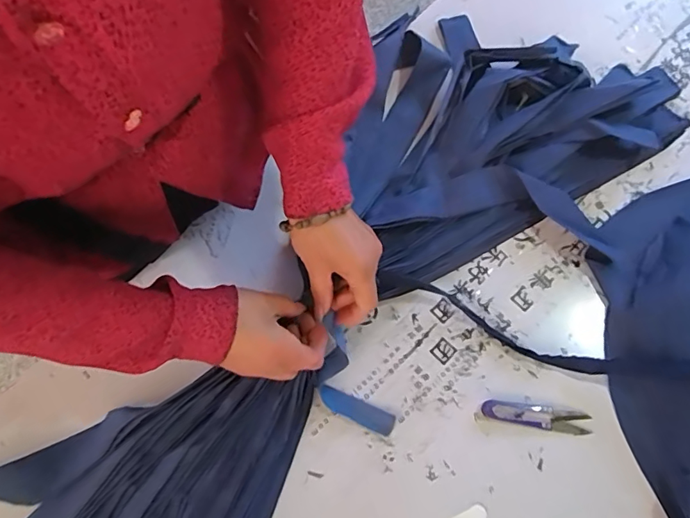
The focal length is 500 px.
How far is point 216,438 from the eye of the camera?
47.3 cm

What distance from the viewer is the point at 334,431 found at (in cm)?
50.2

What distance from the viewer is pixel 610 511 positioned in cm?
46.1

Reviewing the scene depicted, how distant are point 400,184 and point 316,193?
6.95 inches

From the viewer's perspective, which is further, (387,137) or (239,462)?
(387,137)

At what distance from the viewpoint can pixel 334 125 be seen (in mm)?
390

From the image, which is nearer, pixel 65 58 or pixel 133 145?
pixel 65 58

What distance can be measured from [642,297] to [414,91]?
343 millimetres

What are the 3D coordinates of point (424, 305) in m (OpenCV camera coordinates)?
(0.086, 0.050, 0.538)

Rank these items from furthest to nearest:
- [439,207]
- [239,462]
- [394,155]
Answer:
[394,155] → [439,207] → [239,462]

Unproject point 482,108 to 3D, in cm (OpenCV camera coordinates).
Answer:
(15.7, -17.1, 56.4)

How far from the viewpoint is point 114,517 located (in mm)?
477

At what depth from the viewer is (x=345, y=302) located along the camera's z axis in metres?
0.471

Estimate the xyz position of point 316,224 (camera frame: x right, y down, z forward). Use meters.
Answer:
(-0.023, -0.029, 0.409)

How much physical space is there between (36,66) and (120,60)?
0.035 metres

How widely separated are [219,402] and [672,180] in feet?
1.816

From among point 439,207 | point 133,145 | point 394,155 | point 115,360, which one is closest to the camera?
point 133,145

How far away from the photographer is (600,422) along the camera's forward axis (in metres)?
0.486

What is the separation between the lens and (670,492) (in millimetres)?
452

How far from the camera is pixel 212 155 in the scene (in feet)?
1.442

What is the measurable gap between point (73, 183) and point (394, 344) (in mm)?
335

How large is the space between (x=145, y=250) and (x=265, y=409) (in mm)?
198

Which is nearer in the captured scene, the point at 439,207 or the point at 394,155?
the point at 439,207
